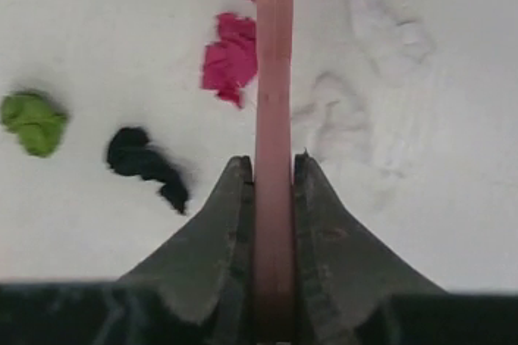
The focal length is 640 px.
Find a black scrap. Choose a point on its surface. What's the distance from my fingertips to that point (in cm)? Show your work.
Where the fingertips would meet: at (275, 169), depth ≈ 14.9 cm
Black scrap: at (135, 160), depth ≈ 40.8 cm
Ahead = object depth - fingertip depth = 40.8 - 14.9 = 25.9 cm
Right of the fingertips ≈ -9.3 cm
Down from the fingertips ≈ 2.5 cm
Straight-line distance = sqrt(ahead^2 + right^2 + down^2) = sqrt(25.9^2 + (-9.3)^2 + 2.5^2) = 27.6 cm
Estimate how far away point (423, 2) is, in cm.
40.1
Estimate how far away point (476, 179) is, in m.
0.413
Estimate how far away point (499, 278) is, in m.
0.420
